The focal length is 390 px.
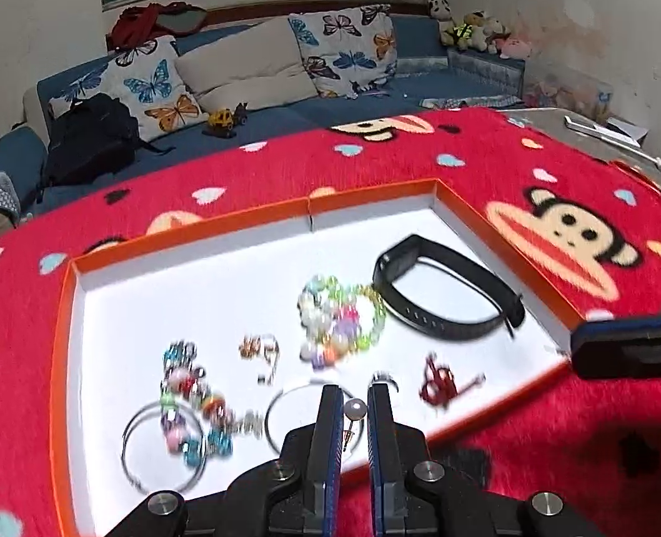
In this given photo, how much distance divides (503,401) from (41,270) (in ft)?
1.223

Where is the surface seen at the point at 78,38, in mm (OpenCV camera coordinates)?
(-1181, -1080, 1253)

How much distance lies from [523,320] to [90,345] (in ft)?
0.914

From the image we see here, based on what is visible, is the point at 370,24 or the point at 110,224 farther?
the point at 370,24

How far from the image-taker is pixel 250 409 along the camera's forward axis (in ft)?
0.615

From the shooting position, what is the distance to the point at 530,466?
16.1cm

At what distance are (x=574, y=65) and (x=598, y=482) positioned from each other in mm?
2175

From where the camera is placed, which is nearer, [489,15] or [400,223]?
[400,223]

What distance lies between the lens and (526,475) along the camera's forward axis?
158 millimetres

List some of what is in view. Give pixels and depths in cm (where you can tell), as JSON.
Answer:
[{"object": "orange tray", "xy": [67, 361], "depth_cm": 18.4}, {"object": "pearl earring", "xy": [355, 409]}]

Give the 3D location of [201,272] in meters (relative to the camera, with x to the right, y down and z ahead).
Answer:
(-0.092, 0.002, 0.264)

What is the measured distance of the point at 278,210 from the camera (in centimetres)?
28.1

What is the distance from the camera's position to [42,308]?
0.244m

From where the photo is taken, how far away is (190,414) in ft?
0.594

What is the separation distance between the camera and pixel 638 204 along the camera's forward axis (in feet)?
1.180

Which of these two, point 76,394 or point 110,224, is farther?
point 110,224

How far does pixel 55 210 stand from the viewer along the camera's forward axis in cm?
35.7

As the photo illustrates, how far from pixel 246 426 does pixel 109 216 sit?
0.888 ft
